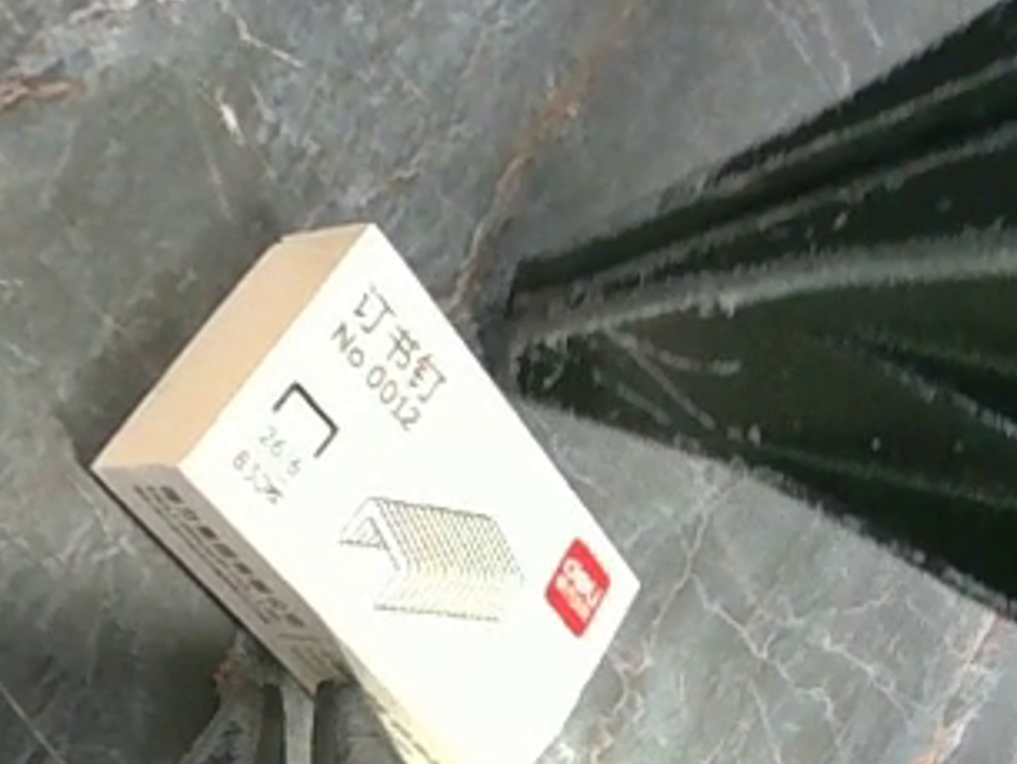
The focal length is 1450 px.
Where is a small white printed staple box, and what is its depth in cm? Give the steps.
Location: (325, 462)
Endpoints: (264, 642), (506, 404)
Span in the image = sqrt((506 - 264)^2 + (642 - 404)^2) = 339 px
Actual span: about 3.4 cm
Distance from the camera = focal length * actual span / span in the image = 1450 * 3.4 / 339 = 14.5 cm
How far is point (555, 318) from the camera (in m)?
0.149
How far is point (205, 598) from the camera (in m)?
0.147
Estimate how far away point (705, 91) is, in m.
0.177
